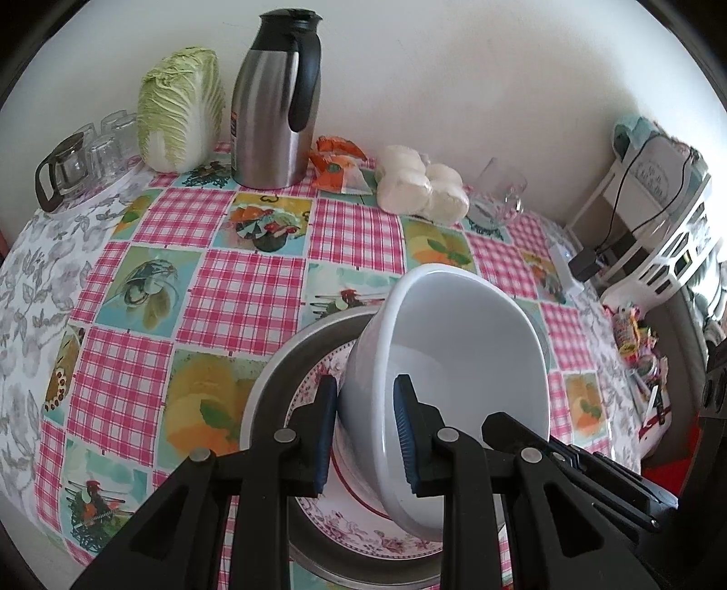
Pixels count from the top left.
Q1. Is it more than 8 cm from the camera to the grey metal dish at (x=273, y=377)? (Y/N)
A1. Y.

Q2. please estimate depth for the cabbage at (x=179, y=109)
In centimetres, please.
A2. 24.1 cm.

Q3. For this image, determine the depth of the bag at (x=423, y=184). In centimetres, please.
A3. 35.9 cm.

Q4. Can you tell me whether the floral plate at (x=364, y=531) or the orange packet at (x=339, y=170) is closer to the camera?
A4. The floral plate.

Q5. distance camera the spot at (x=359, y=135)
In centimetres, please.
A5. 47.9 cm.

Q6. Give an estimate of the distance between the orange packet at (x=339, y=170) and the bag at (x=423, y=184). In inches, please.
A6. 4.8 in.

